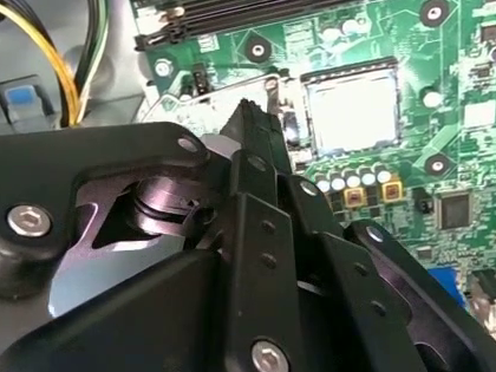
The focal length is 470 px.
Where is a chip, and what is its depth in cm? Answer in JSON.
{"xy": [454, 207], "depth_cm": 23.9}
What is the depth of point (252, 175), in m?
0.115
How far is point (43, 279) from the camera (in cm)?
7.2
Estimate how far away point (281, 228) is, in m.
0.095
